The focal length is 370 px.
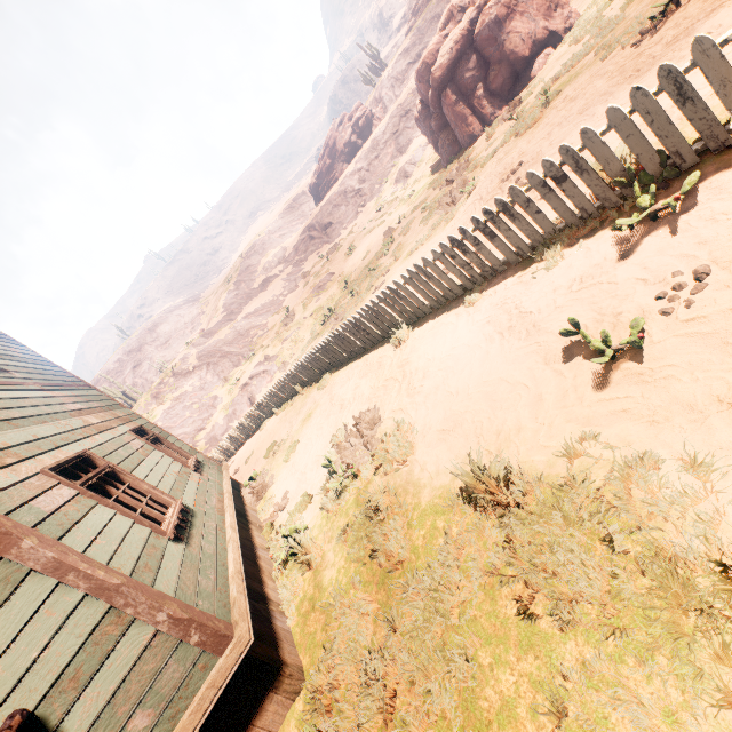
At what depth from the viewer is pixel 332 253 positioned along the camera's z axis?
109 ft

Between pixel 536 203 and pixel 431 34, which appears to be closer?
pixel 536 203

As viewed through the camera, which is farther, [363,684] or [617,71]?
[617,71]

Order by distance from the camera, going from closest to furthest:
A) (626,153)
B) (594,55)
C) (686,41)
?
(626,153), (686,41), (594,55)

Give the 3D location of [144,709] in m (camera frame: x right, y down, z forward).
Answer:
(-1.80, 2.80, 2.98)

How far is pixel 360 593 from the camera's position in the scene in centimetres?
375

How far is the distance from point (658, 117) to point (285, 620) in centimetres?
680

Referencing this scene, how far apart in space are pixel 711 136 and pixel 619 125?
803 millimetres

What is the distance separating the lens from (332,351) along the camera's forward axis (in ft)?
36.5

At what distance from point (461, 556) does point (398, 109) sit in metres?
48.4

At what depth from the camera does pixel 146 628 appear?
3014 millimetres

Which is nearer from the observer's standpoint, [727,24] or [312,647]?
[312,647]

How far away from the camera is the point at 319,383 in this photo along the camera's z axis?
1193 centimetres

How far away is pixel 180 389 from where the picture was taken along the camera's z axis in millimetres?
32188

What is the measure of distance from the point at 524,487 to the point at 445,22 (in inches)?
1023

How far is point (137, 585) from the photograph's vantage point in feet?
10.1

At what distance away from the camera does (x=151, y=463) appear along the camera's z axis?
6.55 metres

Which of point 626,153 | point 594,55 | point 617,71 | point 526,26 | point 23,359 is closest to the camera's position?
point 626,153

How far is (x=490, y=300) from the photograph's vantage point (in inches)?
225

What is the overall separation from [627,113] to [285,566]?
7.10m

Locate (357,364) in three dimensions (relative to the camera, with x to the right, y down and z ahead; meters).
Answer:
(-0.23, -0.05, 9.95)

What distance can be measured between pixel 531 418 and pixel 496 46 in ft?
66.8

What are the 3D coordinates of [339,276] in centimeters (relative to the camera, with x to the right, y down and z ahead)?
(-193, -645, 2628)
